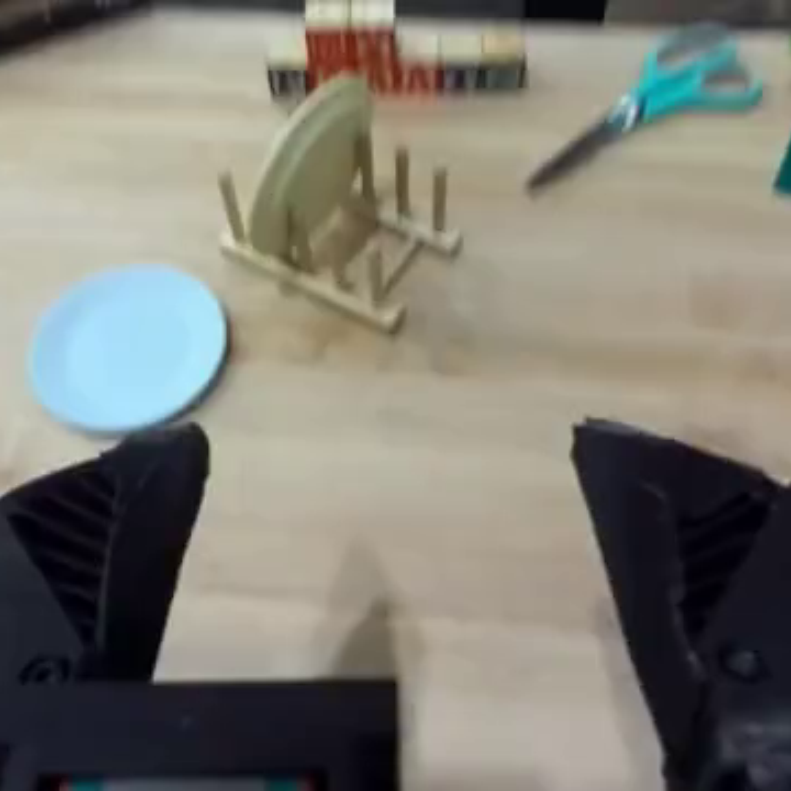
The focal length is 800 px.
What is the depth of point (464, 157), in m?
0.542
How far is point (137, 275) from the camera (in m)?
0.492
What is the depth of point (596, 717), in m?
0.368
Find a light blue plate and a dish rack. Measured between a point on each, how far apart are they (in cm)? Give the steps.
Light blue plate: pixel (130, 348), depth ≈ 46.9 cm
Dish rack: pixel (339, 231), depth ≈ 50.6 cm
Gap across the image ≈ 14.1 cm
Depth gap = 50.6 - 46.9 = 3.7 cm
Straight-line distance = sqrt(gap across the image^2 + depth gap^2) = sqrt(14.1^2 + 3.7^2) = 14.6 cm
